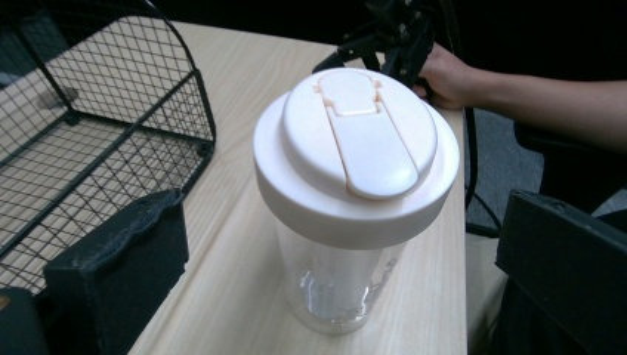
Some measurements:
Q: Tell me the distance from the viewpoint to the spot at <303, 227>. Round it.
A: 12 cm
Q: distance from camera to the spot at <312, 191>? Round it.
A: 11 cm
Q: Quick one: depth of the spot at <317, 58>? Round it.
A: 50 cm
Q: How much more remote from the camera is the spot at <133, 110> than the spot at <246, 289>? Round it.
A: 15 cm
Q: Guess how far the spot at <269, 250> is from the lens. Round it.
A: 28 cm
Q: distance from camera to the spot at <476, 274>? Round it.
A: 35 cm
